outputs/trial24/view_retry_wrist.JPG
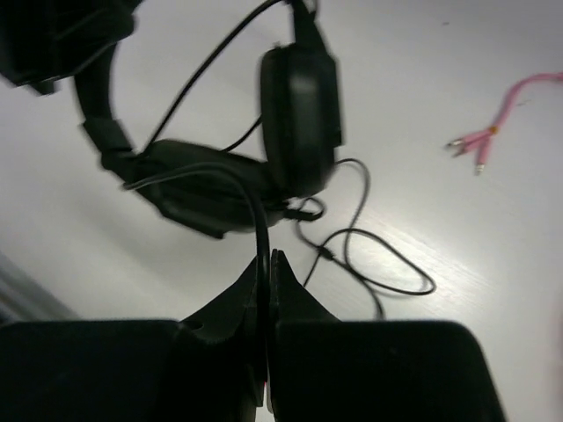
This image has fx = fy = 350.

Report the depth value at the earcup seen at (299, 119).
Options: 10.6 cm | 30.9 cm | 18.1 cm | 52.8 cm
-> 18.1 cm
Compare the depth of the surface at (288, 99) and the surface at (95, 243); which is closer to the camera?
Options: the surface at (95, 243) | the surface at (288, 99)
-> the surface at (288, 99)
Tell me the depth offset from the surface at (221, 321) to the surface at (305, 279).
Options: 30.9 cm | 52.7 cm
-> 30.9 cm
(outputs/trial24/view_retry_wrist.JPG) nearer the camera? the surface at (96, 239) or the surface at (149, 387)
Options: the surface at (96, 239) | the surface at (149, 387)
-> the surface at (149, 387)
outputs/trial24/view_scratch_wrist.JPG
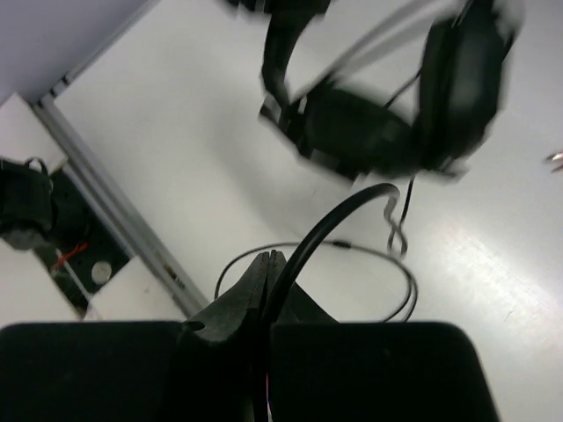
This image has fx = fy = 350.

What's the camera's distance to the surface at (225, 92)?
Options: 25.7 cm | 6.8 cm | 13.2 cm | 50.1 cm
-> 50.1 cm
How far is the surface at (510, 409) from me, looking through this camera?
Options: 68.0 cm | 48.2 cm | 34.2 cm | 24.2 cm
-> 34.2 cm
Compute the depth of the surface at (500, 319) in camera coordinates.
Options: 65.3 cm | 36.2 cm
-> 36.2 cm
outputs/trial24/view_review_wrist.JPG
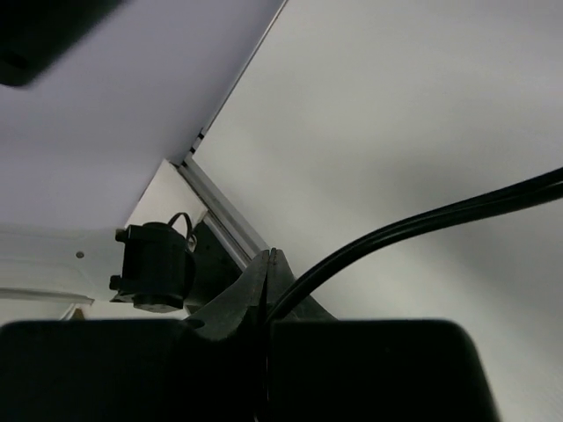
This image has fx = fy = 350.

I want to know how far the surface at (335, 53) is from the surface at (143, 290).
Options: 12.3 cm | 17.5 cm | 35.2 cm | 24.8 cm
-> 35.2 cm
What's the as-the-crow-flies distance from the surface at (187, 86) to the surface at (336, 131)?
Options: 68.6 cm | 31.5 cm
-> 31.5 cm
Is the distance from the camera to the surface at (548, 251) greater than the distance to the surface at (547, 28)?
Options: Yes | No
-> No
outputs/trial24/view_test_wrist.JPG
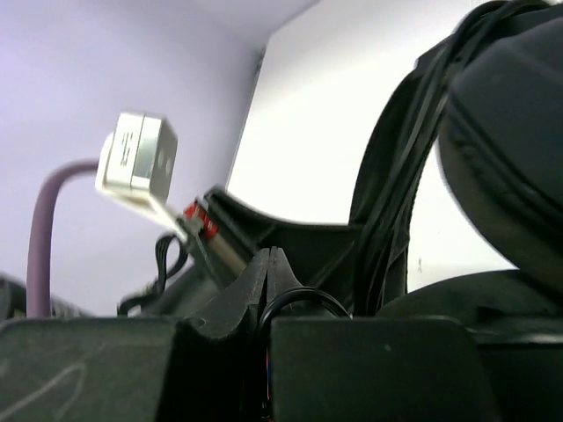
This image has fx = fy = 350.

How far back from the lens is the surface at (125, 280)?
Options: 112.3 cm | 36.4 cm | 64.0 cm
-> 64.0 cm
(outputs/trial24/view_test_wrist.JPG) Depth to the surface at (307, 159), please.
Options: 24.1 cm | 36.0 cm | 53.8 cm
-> 53.8 cm
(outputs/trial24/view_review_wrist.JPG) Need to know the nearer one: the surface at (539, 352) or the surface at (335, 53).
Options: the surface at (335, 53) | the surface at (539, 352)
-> the surface at (539, 352)
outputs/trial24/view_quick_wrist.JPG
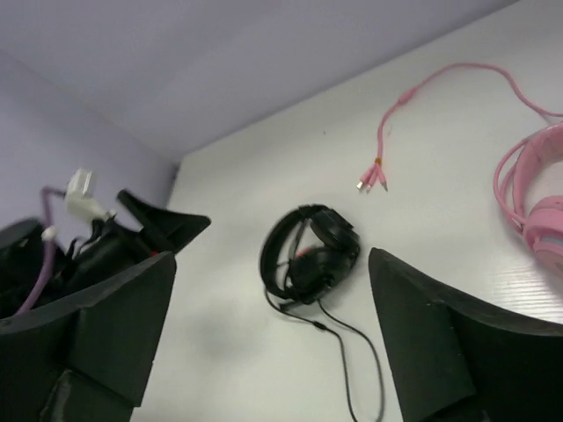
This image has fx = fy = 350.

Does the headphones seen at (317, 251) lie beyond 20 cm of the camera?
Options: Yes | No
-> Yes
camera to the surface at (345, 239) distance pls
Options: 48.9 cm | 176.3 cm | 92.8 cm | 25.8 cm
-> 48.9 cm
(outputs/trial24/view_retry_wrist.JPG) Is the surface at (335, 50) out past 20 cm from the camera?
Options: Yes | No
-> Yes
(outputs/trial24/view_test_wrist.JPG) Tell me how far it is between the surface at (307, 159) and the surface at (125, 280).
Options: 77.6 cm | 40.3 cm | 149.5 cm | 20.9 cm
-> 40.3 cm
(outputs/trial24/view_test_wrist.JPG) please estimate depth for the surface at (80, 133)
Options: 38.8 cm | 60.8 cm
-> 60.8 cm
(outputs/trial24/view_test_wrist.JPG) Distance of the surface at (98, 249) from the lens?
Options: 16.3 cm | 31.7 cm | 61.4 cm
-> 61.4 cm
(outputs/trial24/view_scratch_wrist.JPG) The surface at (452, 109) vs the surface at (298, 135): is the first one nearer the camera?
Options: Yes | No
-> Yes
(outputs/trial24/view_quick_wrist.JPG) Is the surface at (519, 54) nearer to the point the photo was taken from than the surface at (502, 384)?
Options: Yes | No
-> No
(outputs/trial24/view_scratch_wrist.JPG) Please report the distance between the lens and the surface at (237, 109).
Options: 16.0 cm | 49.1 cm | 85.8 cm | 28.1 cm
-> 49.1 cm
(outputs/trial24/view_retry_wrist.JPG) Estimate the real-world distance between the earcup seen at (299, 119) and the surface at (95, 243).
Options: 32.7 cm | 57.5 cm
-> 32.7 cm
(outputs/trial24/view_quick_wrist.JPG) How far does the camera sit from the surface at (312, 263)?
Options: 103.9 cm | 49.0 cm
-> 49.0 cm
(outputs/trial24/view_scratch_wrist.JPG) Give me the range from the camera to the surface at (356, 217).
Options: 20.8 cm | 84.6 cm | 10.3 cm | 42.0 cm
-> 42.0 cm
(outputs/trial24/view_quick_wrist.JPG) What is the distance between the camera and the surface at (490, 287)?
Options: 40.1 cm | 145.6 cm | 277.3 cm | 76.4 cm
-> 40.1 cm
